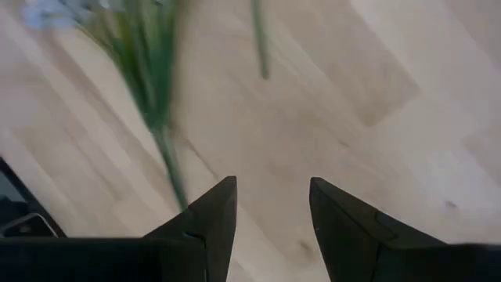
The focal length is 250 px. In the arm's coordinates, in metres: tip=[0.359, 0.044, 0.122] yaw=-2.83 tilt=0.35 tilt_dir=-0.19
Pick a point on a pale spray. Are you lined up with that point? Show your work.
Pale spray: pixel (48, 12)
Spot straight below the gripper: (306, 137)
Offset right in the image ≈ -0.276 m
Offset up in the image ≈ 0.125 m
Image right, in the arm's axes = (cos(yaw), sin(yaw)) = (cos(-2.83), sin(-2.83)) = (-0.952, -0.307)
Image up, in the arm's axes = (-sin(yaw), cos(yaw)) = (0.307, -0.952)
Move = offset right × image right + offset up × image up = -0.276 × (-0.952, -0.307) + 0.125 × (0.307, -0.952) = (0.301, -0.034) m
Goal = tip + move = (0.359, 0.044) + (0.301, -0.034) = (0.660, 0.010) m
Length of the move = √(0.301² + (-0.034)²) = 0.303 m
Lined up (within 0.02 m)? 0.303 ≥ 0.02, so no
